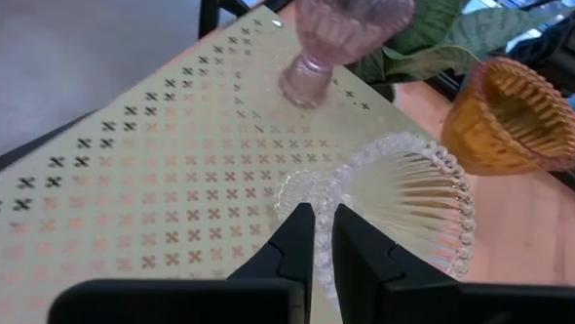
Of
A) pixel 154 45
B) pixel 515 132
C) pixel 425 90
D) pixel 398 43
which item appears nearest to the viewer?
pixel 515 132

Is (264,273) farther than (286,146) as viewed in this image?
No

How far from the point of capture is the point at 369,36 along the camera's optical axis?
167 mm

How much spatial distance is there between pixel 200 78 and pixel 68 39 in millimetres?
1376

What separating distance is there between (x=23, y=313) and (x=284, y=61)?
211mm

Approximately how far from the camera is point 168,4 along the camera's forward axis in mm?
1496

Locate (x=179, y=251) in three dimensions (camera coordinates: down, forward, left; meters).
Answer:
(0.047, 0.165, 0.056)

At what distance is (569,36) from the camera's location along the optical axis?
14.95 inches

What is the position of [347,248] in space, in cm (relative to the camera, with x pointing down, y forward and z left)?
(2.1, 7.7, -1.5)

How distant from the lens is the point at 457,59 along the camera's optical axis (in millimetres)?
210

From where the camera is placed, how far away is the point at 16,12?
1224mm

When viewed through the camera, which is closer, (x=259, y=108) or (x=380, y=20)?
(x=380, y=20)

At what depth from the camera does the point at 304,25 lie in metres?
0.18

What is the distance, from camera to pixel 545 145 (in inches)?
6.78

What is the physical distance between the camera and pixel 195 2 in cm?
155.5

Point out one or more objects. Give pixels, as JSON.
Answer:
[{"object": "pink ribbed glass holder", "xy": [341, 22]}]

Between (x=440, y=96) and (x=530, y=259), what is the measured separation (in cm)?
26.5

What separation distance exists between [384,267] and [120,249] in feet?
0.46
